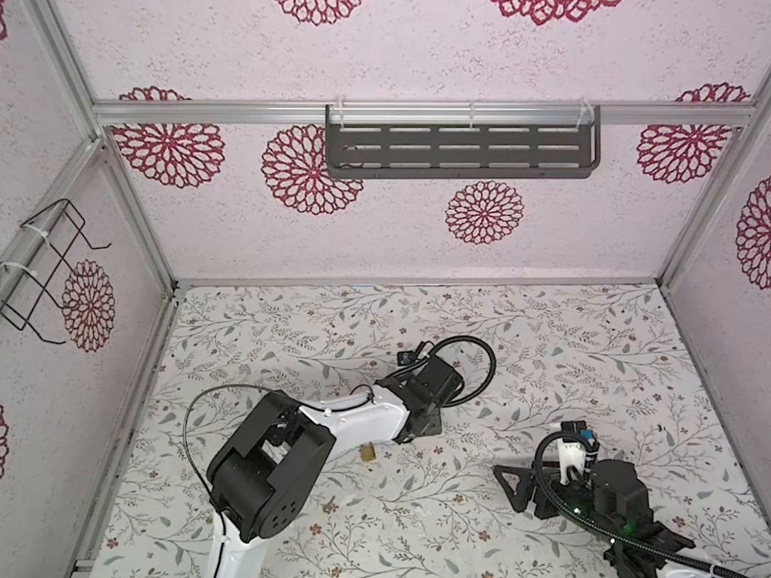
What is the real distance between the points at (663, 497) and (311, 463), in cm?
68.6
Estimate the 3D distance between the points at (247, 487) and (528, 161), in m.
0.74
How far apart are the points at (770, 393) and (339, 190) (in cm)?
90.5
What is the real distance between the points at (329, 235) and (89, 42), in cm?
54.2
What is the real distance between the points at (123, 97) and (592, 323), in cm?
102.6
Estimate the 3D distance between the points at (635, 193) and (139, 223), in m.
1.05
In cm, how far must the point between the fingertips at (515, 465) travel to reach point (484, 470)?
9.2
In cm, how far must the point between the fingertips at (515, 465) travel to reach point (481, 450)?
10.7
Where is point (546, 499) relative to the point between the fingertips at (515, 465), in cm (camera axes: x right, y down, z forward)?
2.2, 2.3, -10.4
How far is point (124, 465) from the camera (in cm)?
96.4
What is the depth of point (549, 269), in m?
1.27
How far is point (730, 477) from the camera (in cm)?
93.1
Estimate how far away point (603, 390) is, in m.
1.05
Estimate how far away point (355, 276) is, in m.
1.27
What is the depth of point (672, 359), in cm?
109.6
